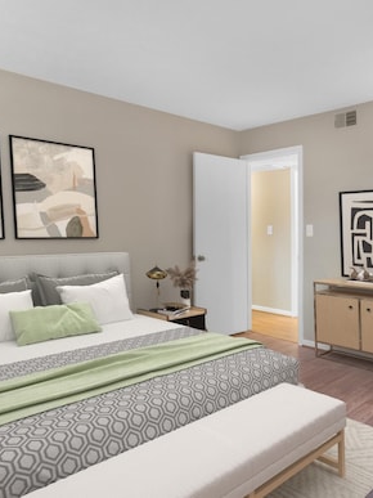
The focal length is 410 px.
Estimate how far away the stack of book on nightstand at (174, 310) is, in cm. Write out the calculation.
Edge pixels: (155, 311), (189, 308)
Real span ≈ 32.9 cm
Span in pixels = √((189 - 155)² + (311 - 308)²) = 34 px
Depth = focal length · real span / span in pixels = 410 · 32.9 / 34 = 396.7 cm
